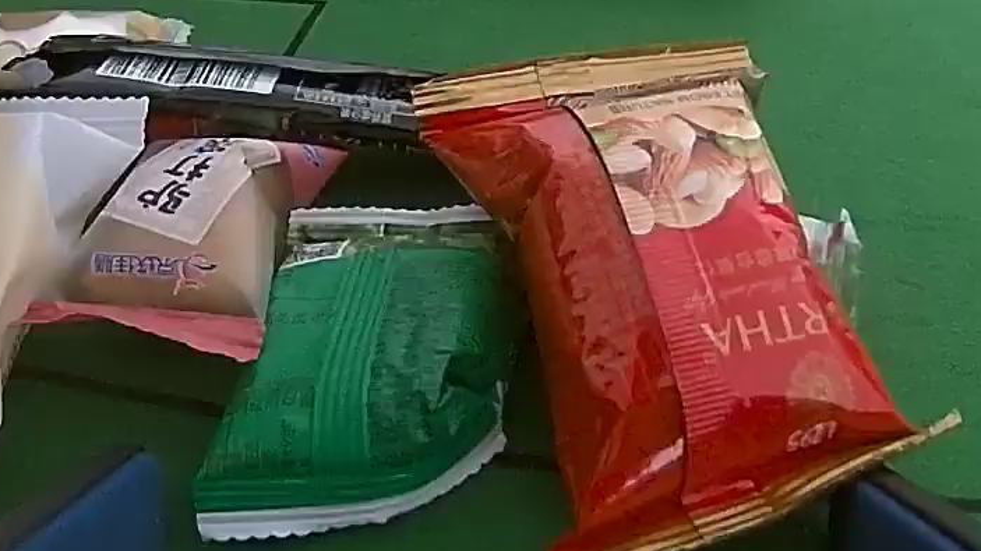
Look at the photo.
To push the red packet at pixel column 712, row 385 closer to the green packet at pixel column 371, row 398, which way in the camera image should the gripper shove it, right or left?
left
Suppose two copies of the red packet at pixel column 712, row 385 slid sideways at the same speed in opposite directions. Which way, right or left, is the one that exits the photo last going?
left
